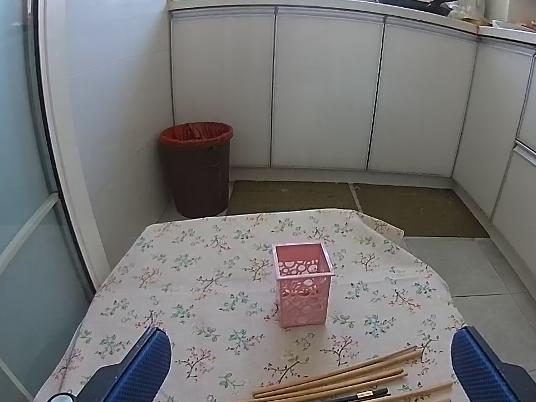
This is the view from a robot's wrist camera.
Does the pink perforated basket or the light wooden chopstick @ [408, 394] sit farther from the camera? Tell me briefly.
It's the pink perforated basket.
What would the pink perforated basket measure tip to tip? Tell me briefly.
It measures roughly 121 mm.
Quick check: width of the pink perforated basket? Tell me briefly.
About 72 mm across.
